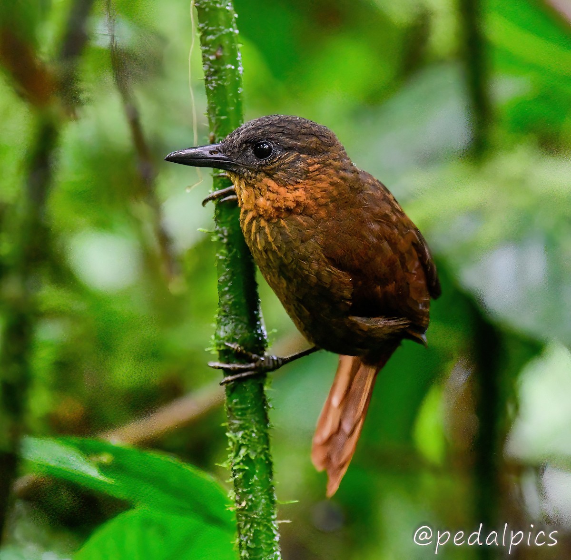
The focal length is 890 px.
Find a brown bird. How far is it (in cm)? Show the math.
Pixel: (328, 260)
Endpoints: (273, 114), (348, 466)
Apparent size = √((348 − 273)² + (466 − 114)²) = 360 px
Real size ≈ 11.0 cm
Depth = focal length × real size / apparent size = 890 × 11.0 / 360 = 27.2 cm
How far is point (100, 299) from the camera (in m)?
0.369
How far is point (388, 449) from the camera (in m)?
0.379
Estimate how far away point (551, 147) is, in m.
0.355
